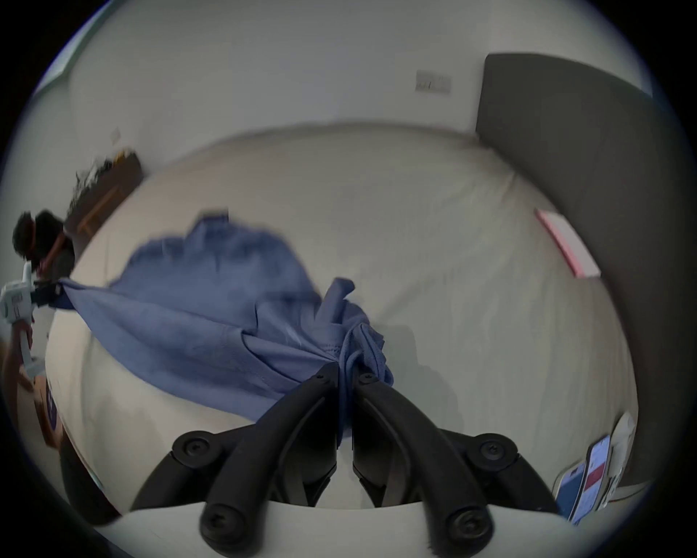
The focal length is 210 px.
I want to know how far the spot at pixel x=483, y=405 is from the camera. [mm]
The distance between the camera and the spot at pixel x=483, y=405 comes out to 158 millimeters.

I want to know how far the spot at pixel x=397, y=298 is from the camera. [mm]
The distance between the camera and the spot at pixel x=397, y=298 comes out to 240 millimeters.

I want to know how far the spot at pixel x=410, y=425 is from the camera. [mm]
The distance between the camera and the spot at pixel x=410, y=425 comes out to 56 millimeters.

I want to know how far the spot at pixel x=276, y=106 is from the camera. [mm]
The distance between the camera and the spot at pixel x=276, y=106 comes out to 768 millimeters.

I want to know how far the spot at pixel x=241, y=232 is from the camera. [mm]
The distance between the camera and the spot at pixel x=241, y=232 comes out to 306 millimeters.

